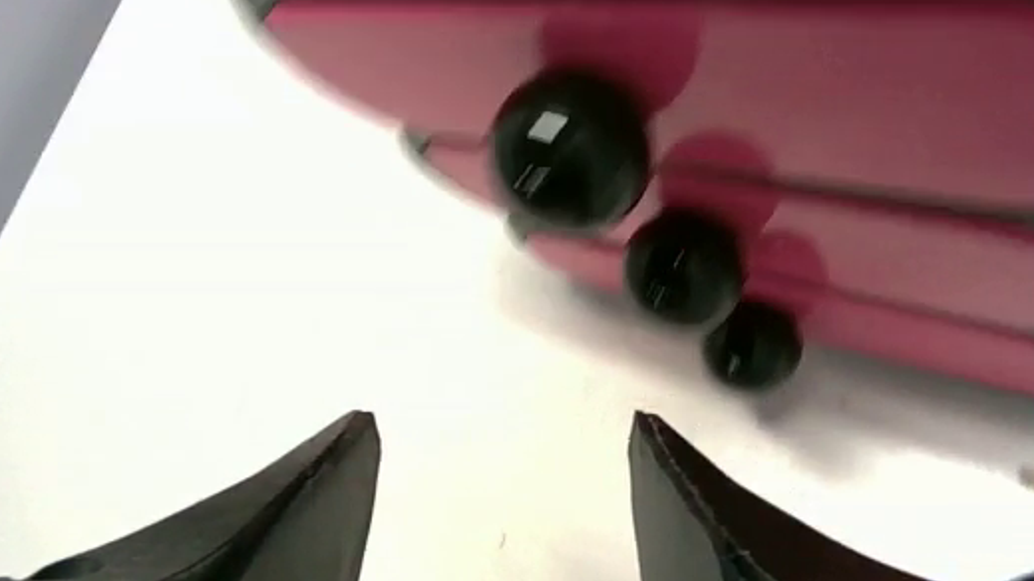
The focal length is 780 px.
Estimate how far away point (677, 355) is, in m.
0.287
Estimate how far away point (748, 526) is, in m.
0.092
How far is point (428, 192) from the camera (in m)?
0.381
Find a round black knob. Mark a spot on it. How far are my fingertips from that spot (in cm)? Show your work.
Where the fingertips would meet: pixel (502, 433), depth ≈ 14.9 cm
Round black knob: pixel (571, 146), depth ≈ 13.2 cm
Ahead = object depth - fingertip depth = 13.2 - 14.9 = -1.7 cm
Right of the fingertips ≈ 1.2 cm
Down from the fingertips ≈ -5.0 cm
Distance = √(ahead² + right² + down²) = √((-1.7)² + 1.2² + (-5.0)²) = 5.4 cm
